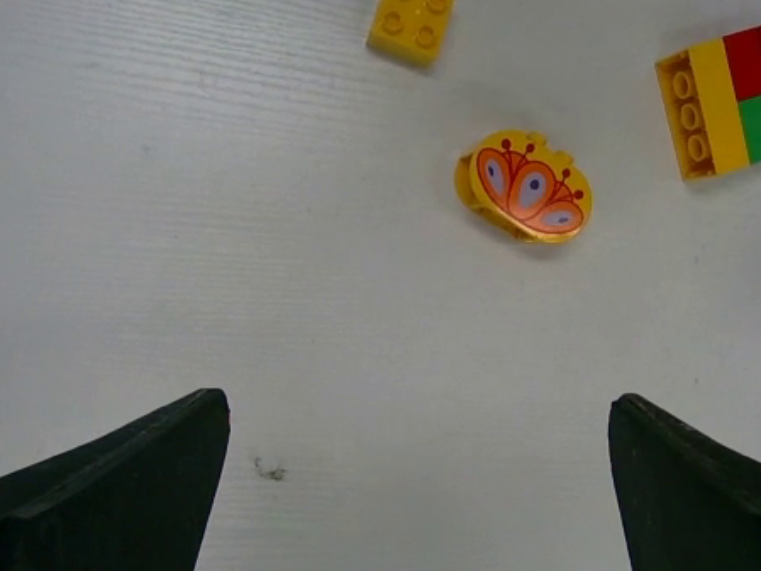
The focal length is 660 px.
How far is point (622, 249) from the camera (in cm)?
34.9
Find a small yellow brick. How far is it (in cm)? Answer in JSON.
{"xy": [412, 19], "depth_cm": 29.3}
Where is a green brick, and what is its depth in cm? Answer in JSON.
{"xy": [758, 112], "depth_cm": 32.2}
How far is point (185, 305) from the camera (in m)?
0.306
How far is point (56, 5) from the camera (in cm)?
28.0
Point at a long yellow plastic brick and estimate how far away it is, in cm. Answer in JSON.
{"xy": [705, 56], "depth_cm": 31.3}
